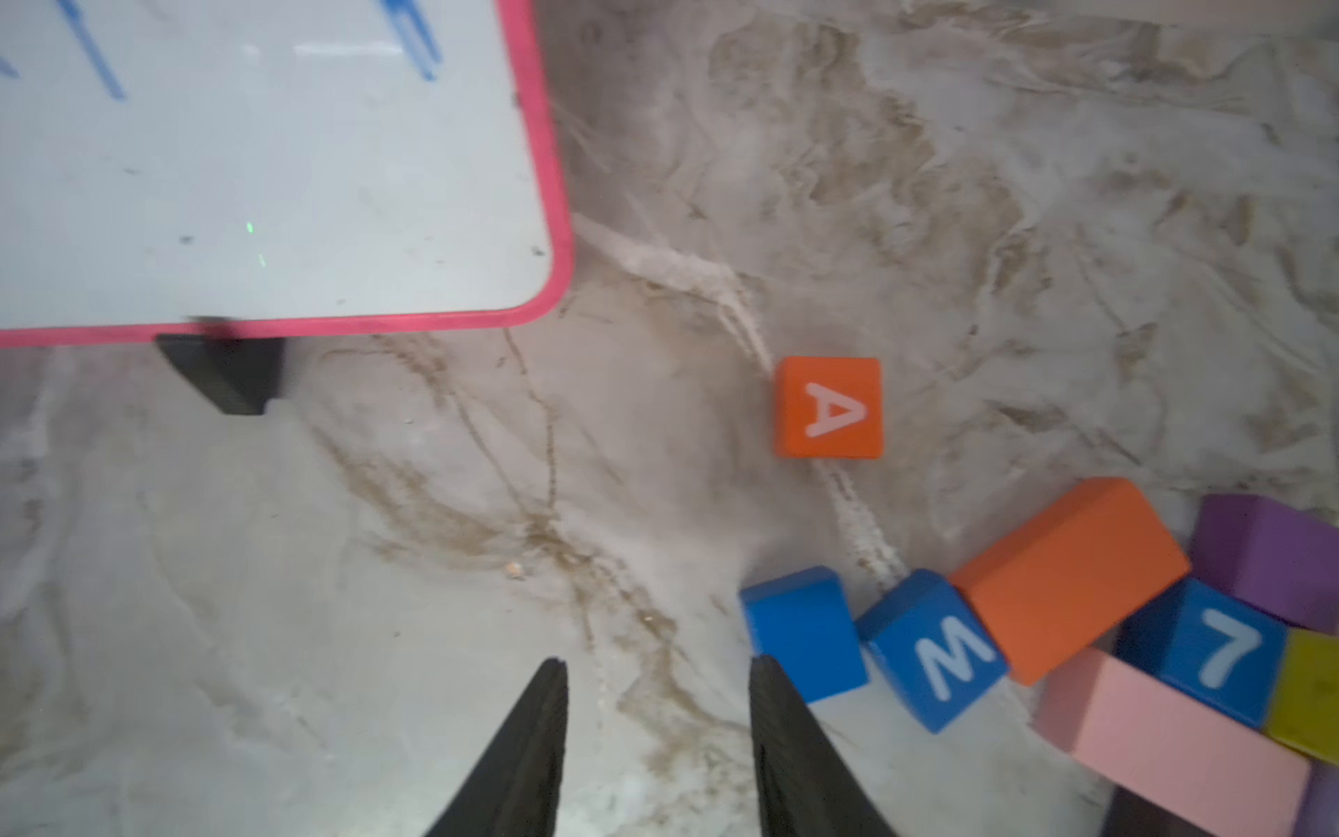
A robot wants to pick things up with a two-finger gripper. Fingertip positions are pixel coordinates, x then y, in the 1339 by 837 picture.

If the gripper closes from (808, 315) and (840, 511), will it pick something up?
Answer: Yes

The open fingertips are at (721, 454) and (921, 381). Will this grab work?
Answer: Yes

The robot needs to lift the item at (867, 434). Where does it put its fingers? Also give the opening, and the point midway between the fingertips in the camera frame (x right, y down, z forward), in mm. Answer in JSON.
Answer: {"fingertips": [[739, 410], [900, 412]], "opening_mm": 52, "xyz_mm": [52, -2, 154]}

